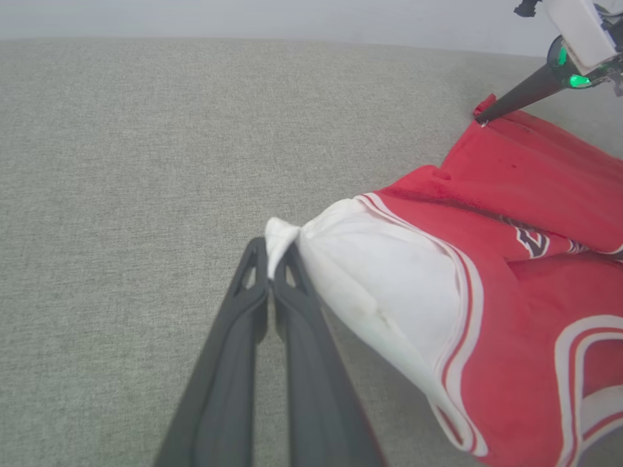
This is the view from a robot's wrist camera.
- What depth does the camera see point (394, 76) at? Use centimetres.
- Approx. 35.8 cm
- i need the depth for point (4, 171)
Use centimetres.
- Approx. 19.9 cm
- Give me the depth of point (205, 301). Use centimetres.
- Approx. 18.3 cm
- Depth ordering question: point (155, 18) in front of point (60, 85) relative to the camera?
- No
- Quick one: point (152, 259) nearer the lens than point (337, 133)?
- Yes
